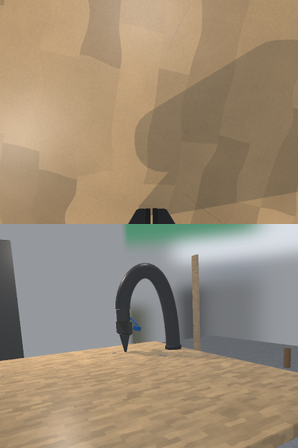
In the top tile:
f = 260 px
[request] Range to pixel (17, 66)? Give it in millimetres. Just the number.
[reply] 104
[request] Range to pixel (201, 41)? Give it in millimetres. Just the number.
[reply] 102
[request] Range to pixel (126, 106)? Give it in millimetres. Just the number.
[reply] 109
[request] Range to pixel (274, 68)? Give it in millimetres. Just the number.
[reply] 105
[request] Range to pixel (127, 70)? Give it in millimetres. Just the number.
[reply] 105
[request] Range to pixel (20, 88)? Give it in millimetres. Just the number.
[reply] 107
